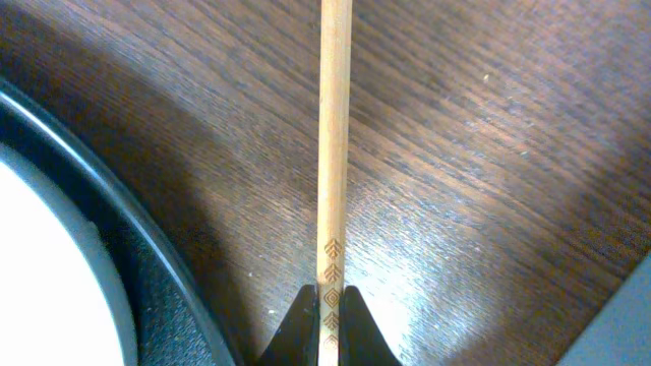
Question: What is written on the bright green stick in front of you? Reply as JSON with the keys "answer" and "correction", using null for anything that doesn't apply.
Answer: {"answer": null, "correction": "The stick is pale tan, not bright green, and it has a printed pattern rather than visible writing."}

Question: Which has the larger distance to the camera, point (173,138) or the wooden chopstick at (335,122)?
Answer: Point (173,138)

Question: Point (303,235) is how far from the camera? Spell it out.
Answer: Twelve centimetres

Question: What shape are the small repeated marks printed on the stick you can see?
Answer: Diamonds

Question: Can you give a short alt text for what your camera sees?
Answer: Patterned wooden stick above a dark wood-grain surface

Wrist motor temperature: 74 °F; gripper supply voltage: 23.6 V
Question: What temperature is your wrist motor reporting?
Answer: 74 °F

